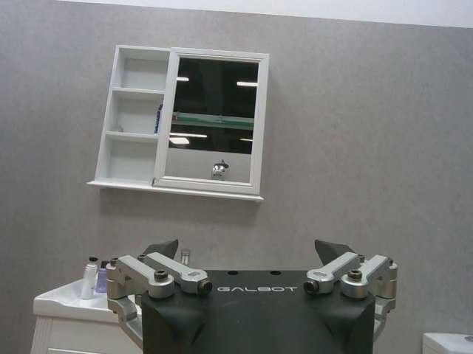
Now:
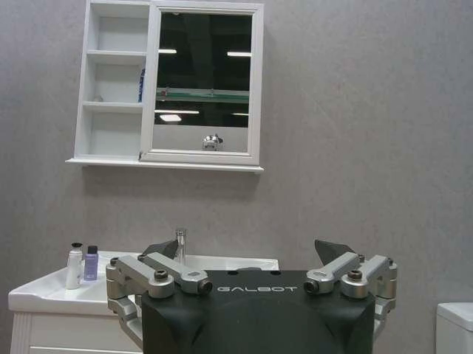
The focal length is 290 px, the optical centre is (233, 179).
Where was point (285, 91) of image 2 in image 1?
[286, 129]
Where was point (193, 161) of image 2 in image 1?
[200, 188]
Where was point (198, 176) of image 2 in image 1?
[204, 202]
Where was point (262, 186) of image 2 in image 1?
[262, 214]
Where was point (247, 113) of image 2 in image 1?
[251, 145]
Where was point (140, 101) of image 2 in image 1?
[156, 132]
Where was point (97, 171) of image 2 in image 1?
[113, 193]
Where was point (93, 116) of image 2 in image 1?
[113, 144]
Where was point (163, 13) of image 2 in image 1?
[182, 58]
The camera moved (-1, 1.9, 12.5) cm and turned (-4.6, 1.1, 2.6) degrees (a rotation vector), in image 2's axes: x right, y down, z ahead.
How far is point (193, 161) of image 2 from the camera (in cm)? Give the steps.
In image 1: (200, 188)
Lens distortion: small
With the camera's turn undone = (200, 188) rotated by (4.6, -1.1, -2.6) degrees = (194, 166)
Parallax in y = 166 - 161 = 5 px, too small to triangulate
Depth ≈ 112.8 cm
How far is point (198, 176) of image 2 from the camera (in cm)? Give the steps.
In image 1: (204, 202)
Lens distortion: small
With the camera's turn undone = (204, 202) rotated by (4.6, -1.1, -2.6) degrees = (199, 180)
Parallax in y = 180 - 176 = 4 px, too small to triangulate
Depth ≈ 121.5 cm
